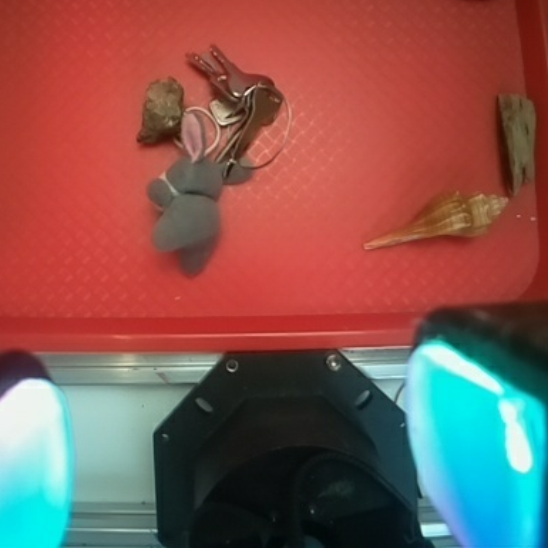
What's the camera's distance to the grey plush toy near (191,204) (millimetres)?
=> About 261 mm from the camera.
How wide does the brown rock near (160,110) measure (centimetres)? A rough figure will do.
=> Roughly 2 cm.
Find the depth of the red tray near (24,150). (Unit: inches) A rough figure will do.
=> Roughly 12 in.
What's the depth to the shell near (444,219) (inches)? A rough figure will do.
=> Around 11 in.
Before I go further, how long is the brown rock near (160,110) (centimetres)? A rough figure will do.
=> Roughly 4 cm at its longest.
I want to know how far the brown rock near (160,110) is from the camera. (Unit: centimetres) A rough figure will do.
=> Depth: 27 cm.
